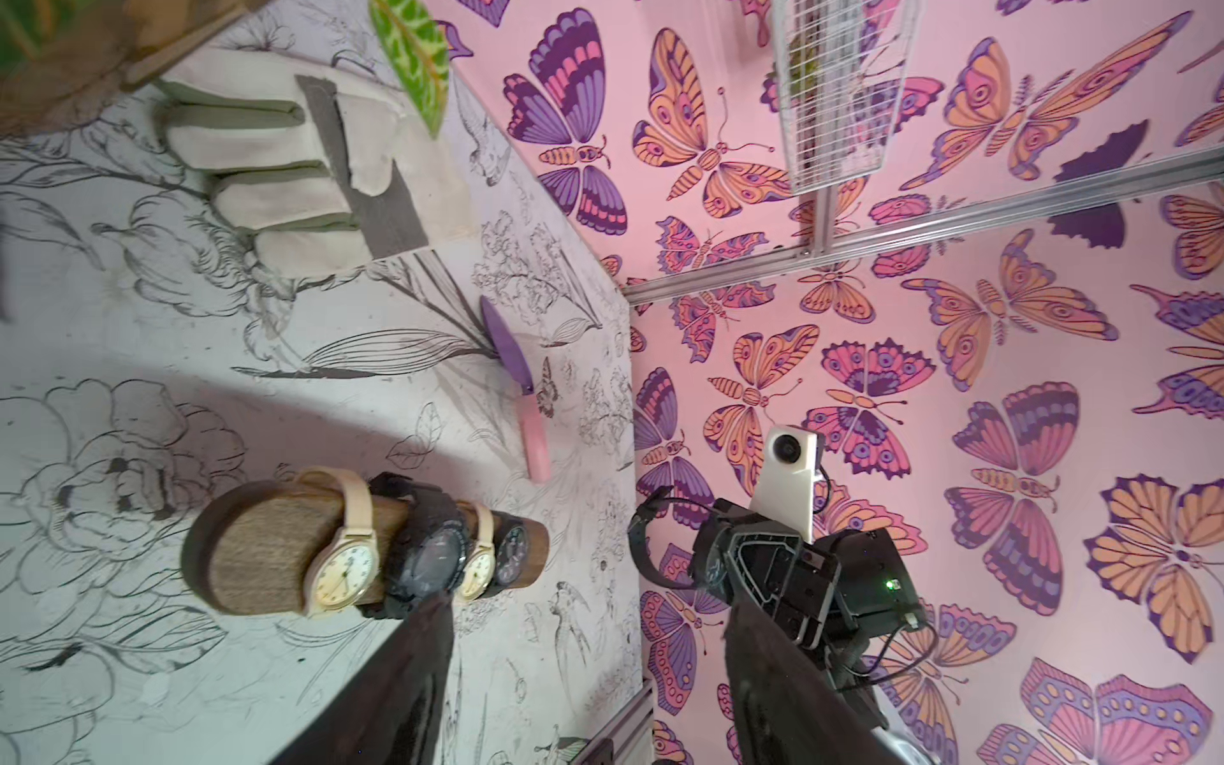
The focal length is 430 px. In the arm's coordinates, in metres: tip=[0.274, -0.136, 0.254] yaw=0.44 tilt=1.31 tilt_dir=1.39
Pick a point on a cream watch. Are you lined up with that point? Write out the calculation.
Cream watch: at (342, 572)
Spot straight below the gripper: (87, 604)
Offset right in the picture ~ 0.051 m
Offset up in the picture ~ 0.012 m
Picture right, in the arm's axes = (cos(yaw), sin(yaw)) = (cos(0.44), sin(0.44)) = (0.905, 0.426)
Picture up, in the arm's axes = (-sin(yaw), cos(yaw)) = (-0.426, 0.905)
Move = offset right * picture right + offset up * picture up = 0.051 * (0.905, 0.426) + 0.012 * (-0.426, 0.905) = (0.041, 0.033) m
Goal = tip + move = (0.274, -0.136) + (0.041, 0.033) = (0.315, -0.103) m
Length of the move = sqrt(0.041**2 + 0.033**2) = 0.053 m
Lined up (within 0.02 m)? 0.053 >= 0.02, so no
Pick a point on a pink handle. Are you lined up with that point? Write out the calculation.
Pink handle: at (529, 412)
Spot straight below the gripper: (87, 604)
Offset right in the picture ~ 0.294 m
Offset up in the picture ~ 0.178 m
Picture right, in the arm's axes = (cos(yaw), sin(yaw)) = (cos(0.44), sin(0.44)) = (0.905, 0.426)
Picture up, in the arm's axes = (-sin(yaw), cos(yaw)) = (-0.426, 0.905)
Move = offset right * picture right + offset up * picture up = 0.294 * (0.905, 0.426) + 0.178 * (-0.426, 0.905) = (0.190, 0.286) m
Goal = tip + move = (0.274, -0.136) + (0.190, 0.286) = (0.464, 0.150) m
Length of the move = sqrt(0.190**2 + 0.286**2) = 0.343 m
Lined up (within 0.02 m)? 0.343 >= 0.02, so no
